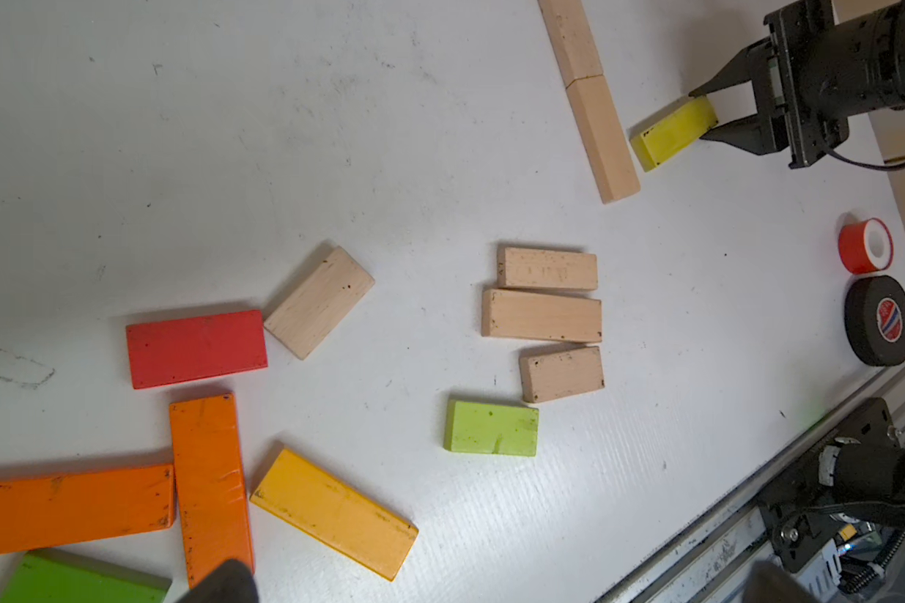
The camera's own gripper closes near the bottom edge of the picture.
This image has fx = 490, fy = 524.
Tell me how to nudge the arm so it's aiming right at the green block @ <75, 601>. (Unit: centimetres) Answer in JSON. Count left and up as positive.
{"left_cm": 19.0, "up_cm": -12.0}
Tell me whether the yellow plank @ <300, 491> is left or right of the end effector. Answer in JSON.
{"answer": "left"}
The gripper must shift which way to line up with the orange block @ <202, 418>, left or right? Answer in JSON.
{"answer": "left"}
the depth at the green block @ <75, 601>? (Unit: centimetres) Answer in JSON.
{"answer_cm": 21.9}
